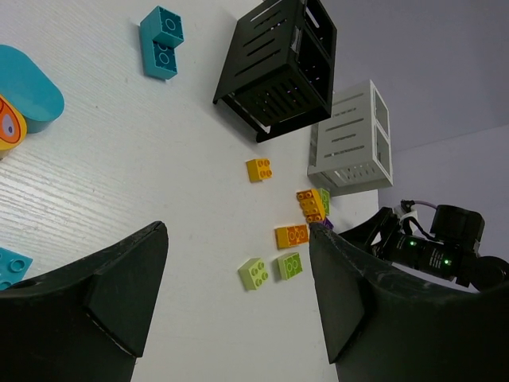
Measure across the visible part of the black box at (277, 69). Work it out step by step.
True size ~ 15.8 cm
Edges: (224, 66), (332, 74)
Apparent size = sqrt((332 - 224)**2 + (74 - 66)**2) = 108 px
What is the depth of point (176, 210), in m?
0.365
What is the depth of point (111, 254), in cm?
10.0
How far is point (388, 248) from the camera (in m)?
0.554
